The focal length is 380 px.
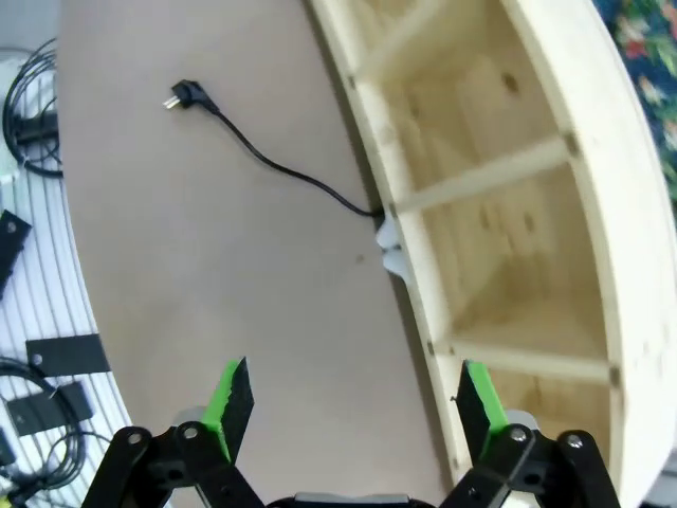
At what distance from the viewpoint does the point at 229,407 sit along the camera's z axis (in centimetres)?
11.1

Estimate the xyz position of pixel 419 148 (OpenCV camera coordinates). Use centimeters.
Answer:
(11.1, -15.7, 50.6)

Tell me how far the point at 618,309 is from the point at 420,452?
16.44 inches

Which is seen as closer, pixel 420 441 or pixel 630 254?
pixel 630 254

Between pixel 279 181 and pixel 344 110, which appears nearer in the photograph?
pixel 279 181

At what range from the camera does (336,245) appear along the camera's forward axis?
520 mm

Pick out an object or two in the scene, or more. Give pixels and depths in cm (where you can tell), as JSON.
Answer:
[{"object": "shelf", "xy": [592, 159], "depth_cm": 23.9}, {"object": "cable", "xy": [264, 161]}]

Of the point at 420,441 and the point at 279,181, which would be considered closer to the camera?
the point at 279,181

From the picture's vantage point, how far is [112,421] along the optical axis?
48.5 centimetres

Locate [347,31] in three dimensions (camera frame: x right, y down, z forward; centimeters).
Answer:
(1.2, -33.2, 48.0)

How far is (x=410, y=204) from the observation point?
0.454 metres

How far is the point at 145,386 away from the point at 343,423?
0.882 ft

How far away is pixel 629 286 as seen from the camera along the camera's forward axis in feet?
0.819

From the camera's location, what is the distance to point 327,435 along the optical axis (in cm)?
49.0

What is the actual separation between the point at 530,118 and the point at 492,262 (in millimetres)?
220

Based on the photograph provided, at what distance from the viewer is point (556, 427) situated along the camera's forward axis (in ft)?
1.597

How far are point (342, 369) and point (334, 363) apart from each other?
1.4cm

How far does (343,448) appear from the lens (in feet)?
1.631
